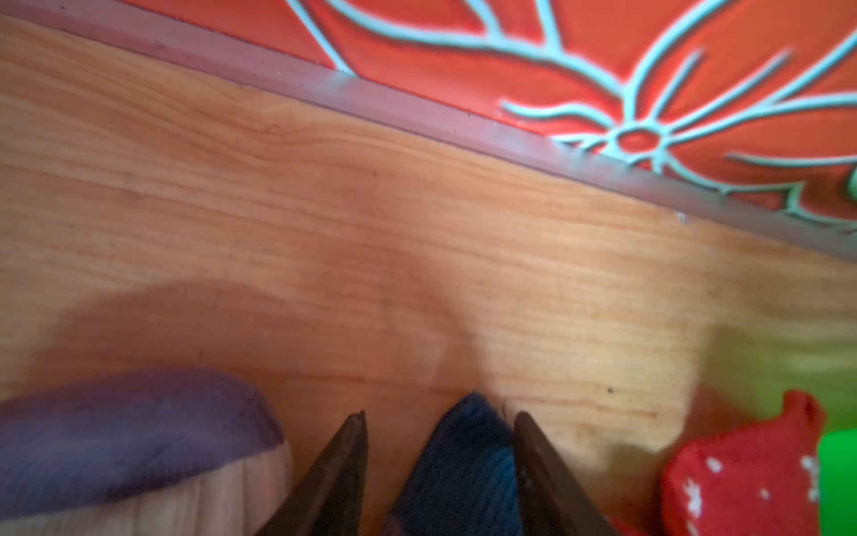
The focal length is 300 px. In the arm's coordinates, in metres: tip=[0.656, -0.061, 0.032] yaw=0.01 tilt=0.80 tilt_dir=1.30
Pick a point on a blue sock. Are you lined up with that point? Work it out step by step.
Blue sock: pixel (464, 464)
Going straight down, the gripper lands at: (427, 424)
Gap right in the picture ≈ 0.011 m
Gap up in the picture ≈ -0.011 m
Picture right, in the arm's axes = (cos(yaw), sin(yaw)) = (cos(0.01), sin(0.01)) = (1.000, 0.010)
Picture up, in the arm's axes = (-sin(yaw), cos(yaw)) = (-0.010, 1.000)
Move = gap right × picture right + gap up × picture up = 0.011 × (1.000, 0.010) + (-0.011) × (-0.010, 1.000) = (0.011, -0.011) m
Goal = tip + move = (0.656, -0.061) + (0.011, -0.011) = (0.667, -0.072) m
Length of the move = √(0.011² + (-0.011)²) = 0.016 m
Lined up (within 0.02 m)? 0.016 < 0.02, so yes
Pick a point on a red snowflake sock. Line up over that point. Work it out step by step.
Red snowflake sock: pixel (742, 473)
Going straight down, the gripper lands at: (427, 424)
Gap right in the picture ≈ 0.122 m
Gap up in the picture ≈ -0.020 m
Picture right, in the arm's axes = (cos(yaw), sin(yaw)) = (cos(0.01), sin(0.01)) = (1.000, 0.010)
Picture up, in the arm's axes = (-sin(yaw), cos(yaw)) = (-0.010, 1.000)
Move = gap right × picture right + gap up × picture up = 0.122 × (1.000, 0.010) + (-0.020) × (-0.010, 1.000) = (0.122, -0.019) m
Goal = tip + move = (0.656, -0.061) + (0.122, -0.019) = (0.778, -0.080) m
Length of the move = √(0.122² + (-0.019)²) = 0.123 m
Lined up before the move (within 0.02 m)? 0.123 ≥ 0.02, so no
